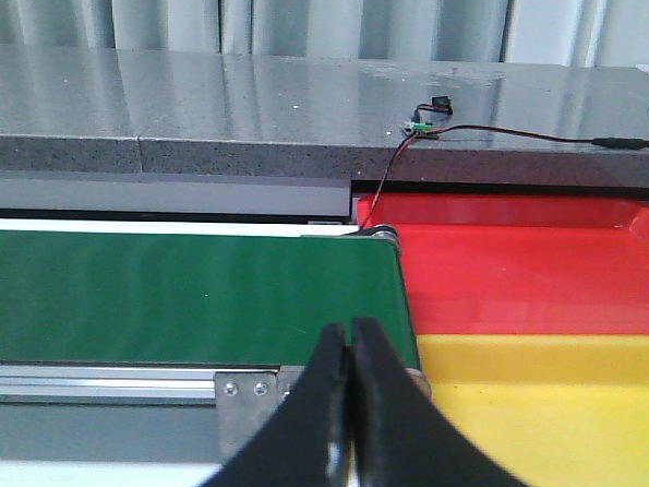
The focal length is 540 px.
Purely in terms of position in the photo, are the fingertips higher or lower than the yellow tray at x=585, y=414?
higher
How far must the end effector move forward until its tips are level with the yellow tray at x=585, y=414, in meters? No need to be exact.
0.19 meters
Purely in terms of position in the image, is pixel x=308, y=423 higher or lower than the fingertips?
lower
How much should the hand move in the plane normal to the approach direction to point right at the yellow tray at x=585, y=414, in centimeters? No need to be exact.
right 15 centimeters, then down 17 centimeters
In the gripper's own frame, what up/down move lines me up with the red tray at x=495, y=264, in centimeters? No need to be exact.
down 16 centimeters
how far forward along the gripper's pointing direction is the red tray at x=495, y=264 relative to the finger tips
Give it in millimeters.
382 millimeters
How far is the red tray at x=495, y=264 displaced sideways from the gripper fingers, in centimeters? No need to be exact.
right 14 centimeters
